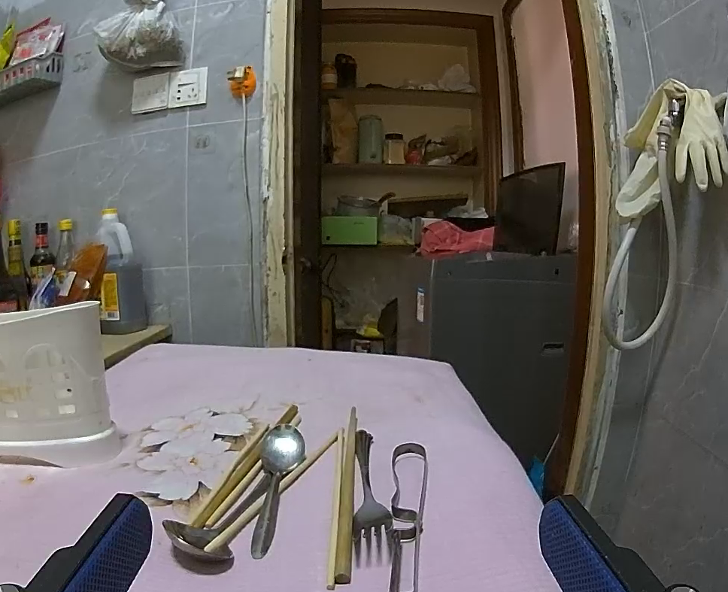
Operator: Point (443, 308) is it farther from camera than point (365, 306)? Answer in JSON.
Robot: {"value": false}
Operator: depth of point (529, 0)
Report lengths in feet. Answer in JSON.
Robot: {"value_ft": 5.1}
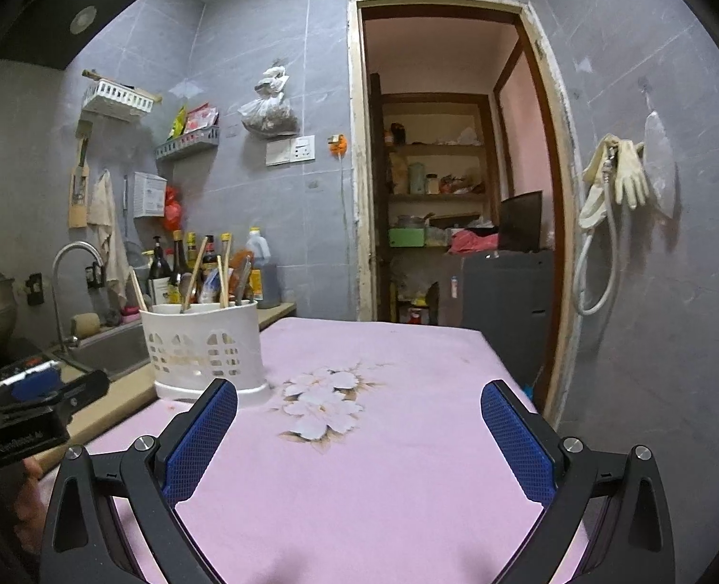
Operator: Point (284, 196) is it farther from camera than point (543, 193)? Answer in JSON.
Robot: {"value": false}
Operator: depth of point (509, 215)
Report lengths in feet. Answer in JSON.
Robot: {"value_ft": 4.8}
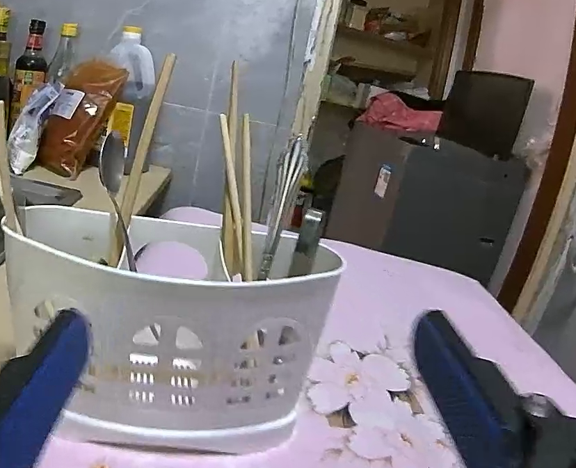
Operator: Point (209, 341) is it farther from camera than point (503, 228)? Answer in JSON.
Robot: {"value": false}
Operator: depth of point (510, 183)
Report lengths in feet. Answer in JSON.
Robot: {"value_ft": 4.2}
